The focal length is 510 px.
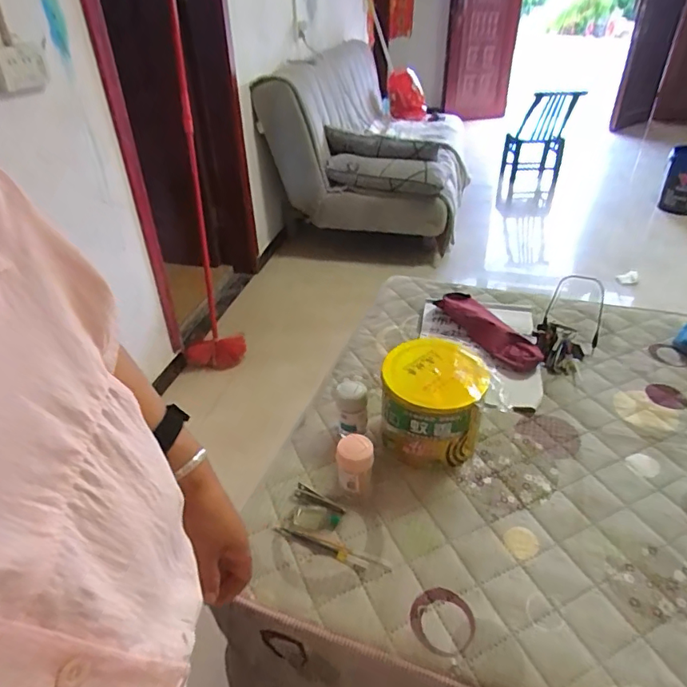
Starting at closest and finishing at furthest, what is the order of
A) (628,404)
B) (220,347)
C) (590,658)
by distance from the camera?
(590,658) → (628,404) → (220,347)

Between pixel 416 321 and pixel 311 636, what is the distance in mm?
642

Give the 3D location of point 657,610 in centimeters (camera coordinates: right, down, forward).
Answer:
(33.6, 28.5, 54.7)

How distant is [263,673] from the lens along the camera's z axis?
641 millimetres

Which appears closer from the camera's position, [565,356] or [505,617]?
[505,617]

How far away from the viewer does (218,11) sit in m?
2.278

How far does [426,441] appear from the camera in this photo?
0.693 m

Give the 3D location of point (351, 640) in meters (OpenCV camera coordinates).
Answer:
(0.009, 0.311, 0.538)

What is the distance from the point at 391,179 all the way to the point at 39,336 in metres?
2.636

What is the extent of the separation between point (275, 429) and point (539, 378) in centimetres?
171.6

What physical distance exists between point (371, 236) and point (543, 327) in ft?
6.786

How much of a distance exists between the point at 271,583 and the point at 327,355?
204.8cm

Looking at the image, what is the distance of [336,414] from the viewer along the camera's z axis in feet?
2.698

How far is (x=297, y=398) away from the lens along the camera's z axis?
248.0cm

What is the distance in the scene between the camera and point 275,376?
2550mm

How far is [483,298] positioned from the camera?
43.41 inches

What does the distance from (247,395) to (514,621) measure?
2.039 m

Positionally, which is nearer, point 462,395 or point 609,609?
point 609,609

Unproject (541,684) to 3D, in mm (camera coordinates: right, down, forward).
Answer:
(192, 330, 497)

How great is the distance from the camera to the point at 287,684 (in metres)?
0.630

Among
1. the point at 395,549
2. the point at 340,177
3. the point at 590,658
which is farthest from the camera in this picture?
the point at 340,177

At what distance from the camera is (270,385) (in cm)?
252.1
